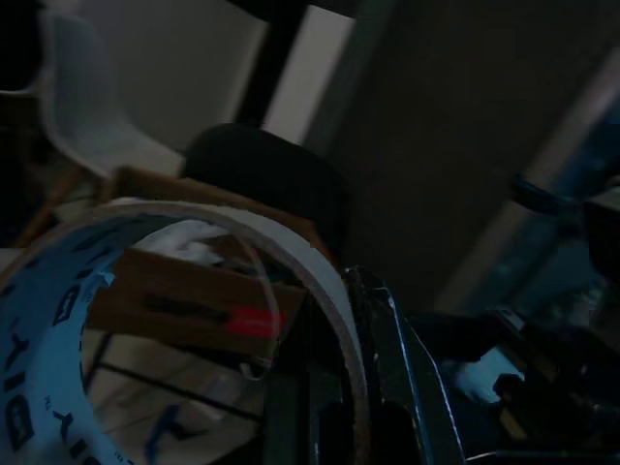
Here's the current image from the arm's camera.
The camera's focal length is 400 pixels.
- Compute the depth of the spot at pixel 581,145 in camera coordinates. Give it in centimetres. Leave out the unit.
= 82.2
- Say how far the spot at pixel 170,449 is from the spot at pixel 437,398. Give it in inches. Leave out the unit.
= 40.9
